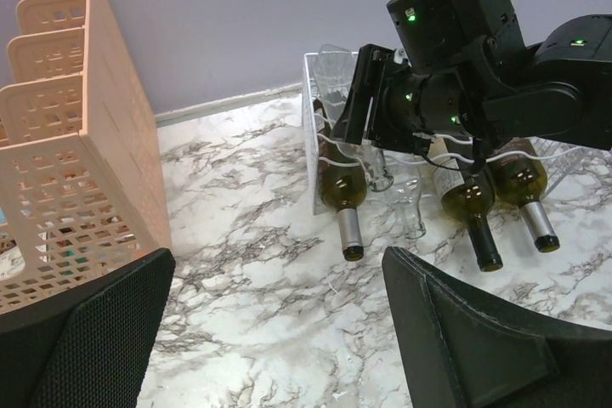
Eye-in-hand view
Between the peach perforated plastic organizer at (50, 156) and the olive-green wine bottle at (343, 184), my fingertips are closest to the peach perforated plastic organizer.
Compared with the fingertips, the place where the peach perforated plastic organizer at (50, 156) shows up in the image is higher.
